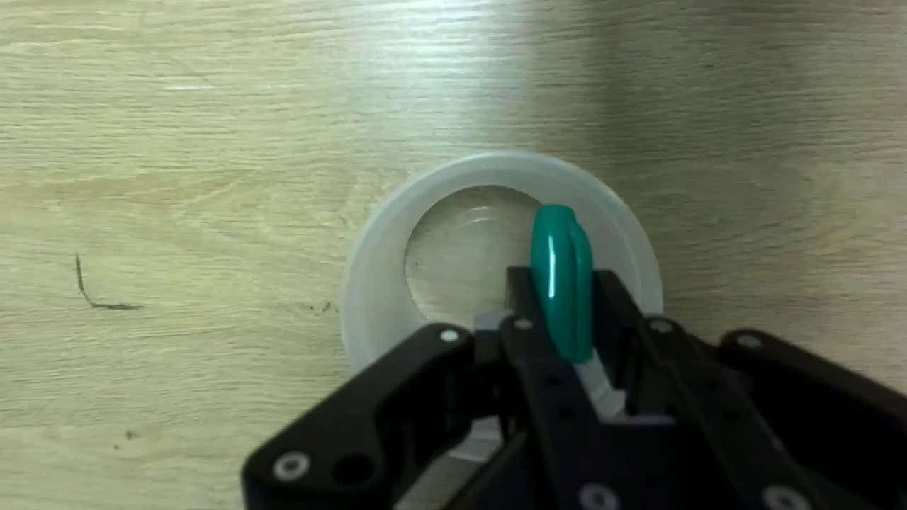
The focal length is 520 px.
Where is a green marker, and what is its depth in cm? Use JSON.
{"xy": [555, 247], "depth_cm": 15.8}
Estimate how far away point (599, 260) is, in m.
0.211
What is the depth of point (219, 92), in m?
0.259
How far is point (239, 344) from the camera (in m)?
0.284
